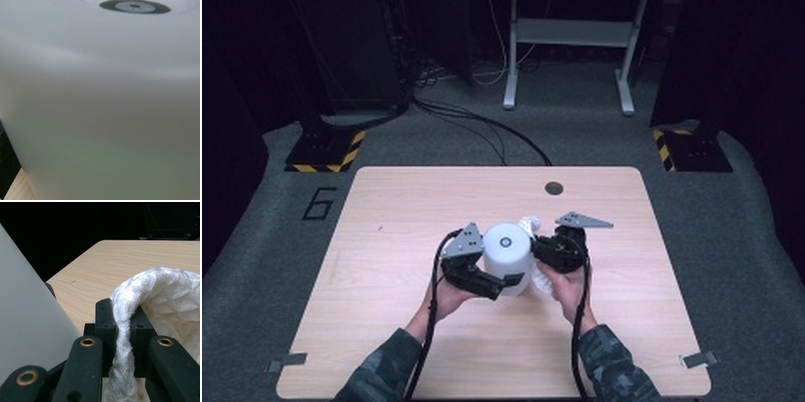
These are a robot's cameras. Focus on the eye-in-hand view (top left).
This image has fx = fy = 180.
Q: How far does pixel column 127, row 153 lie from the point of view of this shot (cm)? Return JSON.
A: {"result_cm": 5.0}
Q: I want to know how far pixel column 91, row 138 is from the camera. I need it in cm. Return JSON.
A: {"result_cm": 4.8}
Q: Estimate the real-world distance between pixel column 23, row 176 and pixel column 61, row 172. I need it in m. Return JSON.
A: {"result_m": 0.208}
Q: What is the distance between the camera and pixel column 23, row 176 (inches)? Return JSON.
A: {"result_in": 9.2}
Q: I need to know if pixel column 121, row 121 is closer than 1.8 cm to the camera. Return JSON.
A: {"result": false}
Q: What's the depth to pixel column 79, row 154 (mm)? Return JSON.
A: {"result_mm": 53}
